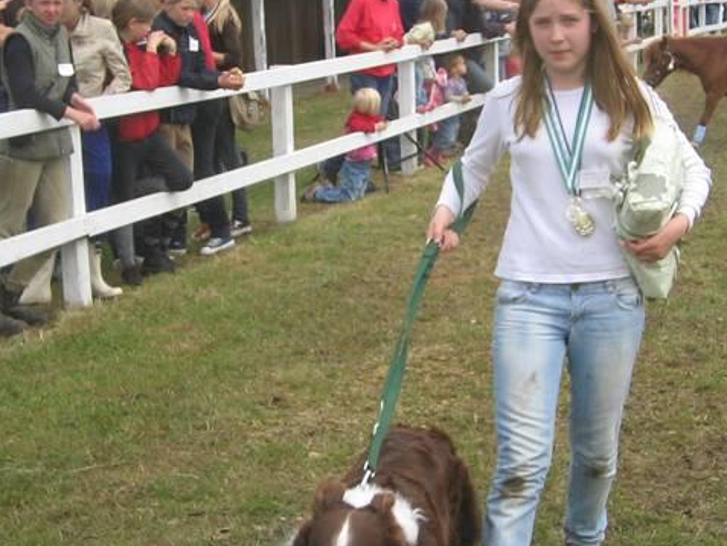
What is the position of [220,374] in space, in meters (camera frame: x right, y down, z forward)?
(-0.72, 0.51, 6.55)

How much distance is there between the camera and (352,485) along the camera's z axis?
140 inches

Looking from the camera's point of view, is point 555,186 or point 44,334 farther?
point 44,334

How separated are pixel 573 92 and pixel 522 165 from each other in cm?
25

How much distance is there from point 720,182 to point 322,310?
5590 mm

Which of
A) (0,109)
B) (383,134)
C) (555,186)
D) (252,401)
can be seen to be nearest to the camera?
(555,186)

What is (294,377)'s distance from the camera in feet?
21.3

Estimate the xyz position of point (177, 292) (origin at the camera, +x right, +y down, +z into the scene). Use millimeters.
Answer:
(-1146, 118, 8102)

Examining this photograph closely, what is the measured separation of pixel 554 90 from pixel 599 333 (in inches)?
27.6

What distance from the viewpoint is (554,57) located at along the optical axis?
3.59m

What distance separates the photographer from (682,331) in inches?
281

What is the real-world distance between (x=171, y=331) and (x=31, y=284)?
3.49 feet

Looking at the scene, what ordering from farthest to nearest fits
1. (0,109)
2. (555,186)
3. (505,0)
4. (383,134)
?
(505,0), (383,134), (0,109), (555,186)

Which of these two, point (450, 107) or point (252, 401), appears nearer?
point (252, 401)

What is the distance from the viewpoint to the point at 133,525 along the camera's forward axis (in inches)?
191

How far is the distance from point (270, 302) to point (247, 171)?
206cm

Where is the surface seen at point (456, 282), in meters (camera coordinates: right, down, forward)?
(0.60, 0.06, 8.38)

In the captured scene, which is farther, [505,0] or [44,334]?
[505,0]

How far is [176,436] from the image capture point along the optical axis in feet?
18.8

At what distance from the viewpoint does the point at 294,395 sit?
6229 millimetres

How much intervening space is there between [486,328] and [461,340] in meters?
0.28

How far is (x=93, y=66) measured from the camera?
812 centimetres

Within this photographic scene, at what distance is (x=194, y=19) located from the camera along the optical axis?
29.3 feet
